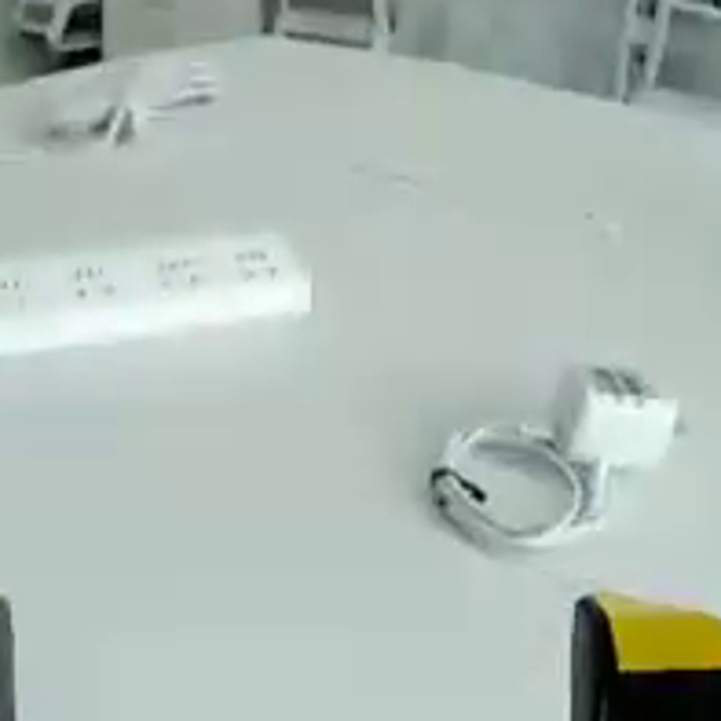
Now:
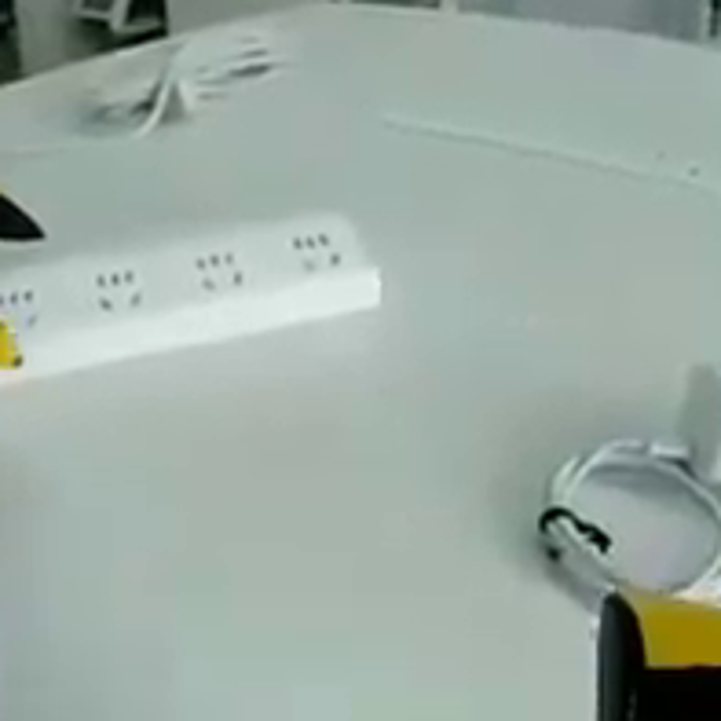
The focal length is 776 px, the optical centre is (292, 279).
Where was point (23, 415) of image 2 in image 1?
[4, 384]
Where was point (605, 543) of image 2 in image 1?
[482, 498]
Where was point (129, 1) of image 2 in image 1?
[68, 18]
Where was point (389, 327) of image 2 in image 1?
[316, 326]
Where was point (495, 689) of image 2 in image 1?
[398, 598]
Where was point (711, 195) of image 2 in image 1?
[603, 236]
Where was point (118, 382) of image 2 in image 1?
[87, 360]
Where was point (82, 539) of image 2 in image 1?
[64, 480]
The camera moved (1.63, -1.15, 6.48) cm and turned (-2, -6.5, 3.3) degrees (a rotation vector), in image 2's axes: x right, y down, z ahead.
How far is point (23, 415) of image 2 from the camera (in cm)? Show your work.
Same point in image 1: (4, 384)
Lens distortion: too large to triangulate
Depth ≈ 29.4 cm
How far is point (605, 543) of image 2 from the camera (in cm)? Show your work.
Same point in image 1: (482, 498)
Lens distortion: too large to triangulate
Depth ≈ 21.1 cm
